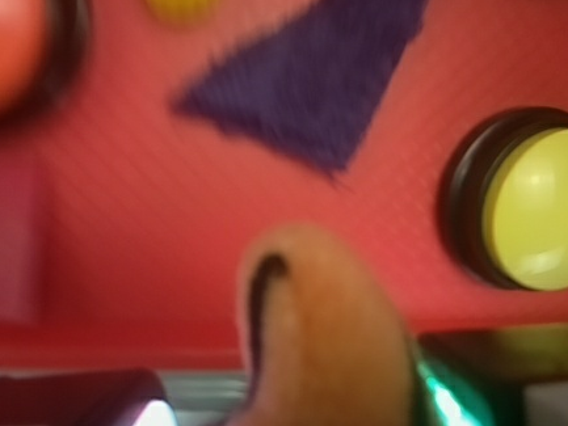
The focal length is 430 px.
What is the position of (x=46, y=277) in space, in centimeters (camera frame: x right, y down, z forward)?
(-10.6, 2.8, 18.8)

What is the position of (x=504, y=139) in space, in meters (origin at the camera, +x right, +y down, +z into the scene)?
(0.093, -0.031, 0.182)

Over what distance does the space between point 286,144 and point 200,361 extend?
4.05 inches

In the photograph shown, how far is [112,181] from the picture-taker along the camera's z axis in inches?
7.26

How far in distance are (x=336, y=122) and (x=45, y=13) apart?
111 mm

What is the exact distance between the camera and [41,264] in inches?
7.32

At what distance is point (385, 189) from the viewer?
0.661ft

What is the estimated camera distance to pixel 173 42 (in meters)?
0.176

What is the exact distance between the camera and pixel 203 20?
0.176 meters

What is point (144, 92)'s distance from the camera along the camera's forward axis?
17.9 centimetres

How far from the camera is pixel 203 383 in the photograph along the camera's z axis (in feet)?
0.663

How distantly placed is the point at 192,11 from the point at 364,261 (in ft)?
0.427

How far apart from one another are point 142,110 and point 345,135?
0.278 ft

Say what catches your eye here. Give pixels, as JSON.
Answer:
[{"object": "tiger toy", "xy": [315, 410]}]

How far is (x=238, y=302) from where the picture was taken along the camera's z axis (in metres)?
0.203
